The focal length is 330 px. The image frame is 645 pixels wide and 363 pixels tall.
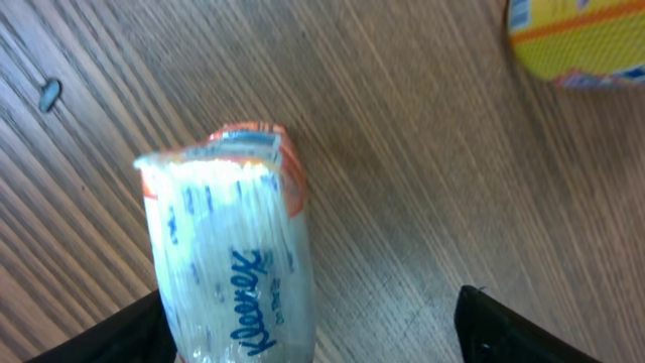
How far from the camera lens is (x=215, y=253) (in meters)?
0.062

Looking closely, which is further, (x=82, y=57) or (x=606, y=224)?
(x=606, y=224)

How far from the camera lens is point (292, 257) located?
6.8 cm

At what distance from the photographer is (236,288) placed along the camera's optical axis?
64 mm

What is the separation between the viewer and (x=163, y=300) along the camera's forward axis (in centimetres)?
6.7

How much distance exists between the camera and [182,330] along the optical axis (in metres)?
0.067

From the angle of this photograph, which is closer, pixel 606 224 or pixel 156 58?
pixel 156 58

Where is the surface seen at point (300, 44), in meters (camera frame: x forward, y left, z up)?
(0.121, 0.007, 0.050)

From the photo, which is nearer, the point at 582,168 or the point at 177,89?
the point at 177,89

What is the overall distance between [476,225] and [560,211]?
0.040 meters

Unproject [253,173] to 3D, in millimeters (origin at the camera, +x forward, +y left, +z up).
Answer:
(60, 12, 1)

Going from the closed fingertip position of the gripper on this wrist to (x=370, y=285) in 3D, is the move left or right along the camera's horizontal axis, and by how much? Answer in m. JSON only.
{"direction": "right", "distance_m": 0.023}

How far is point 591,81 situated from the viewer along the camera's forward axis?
10.6cm

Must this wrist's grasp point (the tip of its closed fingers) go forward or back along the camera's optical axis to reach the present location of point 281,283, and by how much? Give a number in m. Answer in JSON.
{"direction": "back", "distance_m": 0.027}

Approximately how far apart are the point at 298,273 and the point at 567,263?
0.149 m

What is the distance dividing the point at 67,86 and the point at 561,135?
0.644 feet

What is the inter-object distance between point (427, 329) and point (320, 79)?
124 millimetres

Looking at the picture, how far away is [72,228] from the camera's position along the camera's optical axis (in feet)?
0.421

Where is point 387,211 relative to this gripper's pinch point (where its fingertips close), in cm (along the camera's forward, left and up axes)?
(4.4, -2.9, 2.2)

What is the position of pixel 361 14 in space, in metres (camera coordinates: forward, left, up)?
(0.120, -0.015, 0.061)

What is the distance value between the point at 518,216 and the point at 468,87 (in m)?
0.063

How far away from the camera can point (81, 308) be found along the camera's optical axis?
13.6 centimetres

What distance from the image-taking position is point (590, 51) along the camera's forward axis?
96 millimetres

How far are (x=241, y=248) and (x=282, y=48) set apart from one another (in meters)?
0.085

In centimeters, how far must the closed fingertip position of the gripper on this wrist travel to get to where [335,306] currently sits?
5.7
